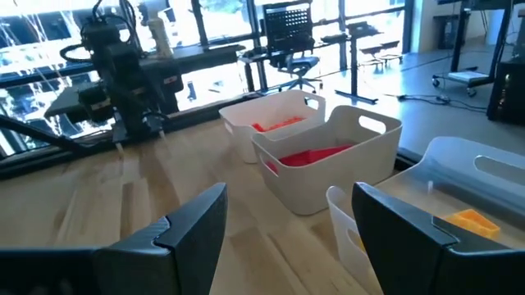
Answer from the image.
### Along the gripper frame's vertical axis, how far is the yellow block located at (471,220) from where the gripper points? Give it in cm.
down 10.7 cm

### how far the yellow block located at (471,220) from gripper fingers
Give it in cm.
approx. 25.8 cm

